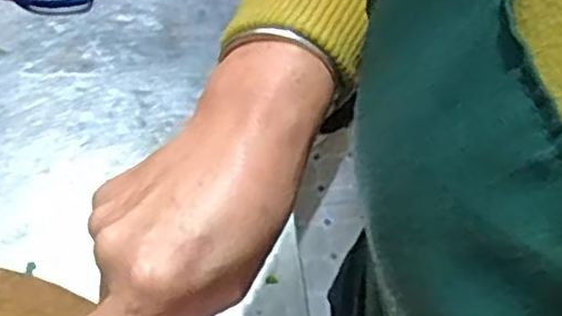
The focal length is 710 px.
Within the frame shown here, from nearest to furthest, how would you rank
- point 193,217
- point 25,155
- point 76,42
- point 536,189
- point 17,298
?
point 536,189, point 193,217, point 17,298, point 25,155, point 76,42

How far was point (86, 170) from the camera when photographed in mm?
578

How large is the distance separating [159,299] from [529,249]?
13.4 centimetres

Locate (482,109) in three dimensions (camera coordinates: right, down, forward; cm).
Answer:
(5.9, -1.4, 22.9)

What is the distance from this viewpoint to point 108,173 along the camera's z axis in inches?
22.89

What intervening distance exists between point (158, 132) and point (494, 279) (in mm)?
415

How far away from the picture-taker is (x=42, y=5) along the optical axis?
0.659 metres

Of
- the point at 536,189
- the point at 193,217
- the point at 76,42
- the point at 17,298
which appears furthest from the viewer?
the point at 76,42

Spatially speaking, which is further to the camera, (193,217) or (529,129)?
(193,217)

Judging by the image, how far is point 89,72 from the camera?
0.627m

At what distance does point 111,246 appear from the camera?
28.6cm

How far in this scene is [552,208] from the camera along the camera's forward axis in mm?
214

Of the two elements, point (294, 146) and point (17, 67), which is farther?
point (17, 67)

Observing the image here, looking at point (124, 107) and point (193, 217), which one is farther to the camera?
point (124, 107)

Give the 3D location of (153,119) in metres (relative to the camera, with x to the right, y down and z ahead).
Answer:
(-0.111, -0.034, 0.611)

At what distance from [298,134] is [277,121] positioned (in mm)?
11

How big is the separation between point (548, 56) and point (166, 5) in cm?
50.7

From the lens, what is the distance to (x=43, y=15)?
65.5 cm

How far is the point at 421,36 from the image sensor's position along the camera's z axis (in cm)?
25.9

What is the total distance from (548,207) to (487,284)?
30mm

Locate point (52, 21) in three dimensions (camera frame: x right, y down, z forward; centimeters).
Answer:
(-21.4, -12.9, 65.2)

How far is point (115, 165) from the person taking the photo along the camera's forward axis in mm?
586

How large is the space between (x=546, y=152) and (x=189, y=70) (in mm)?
458
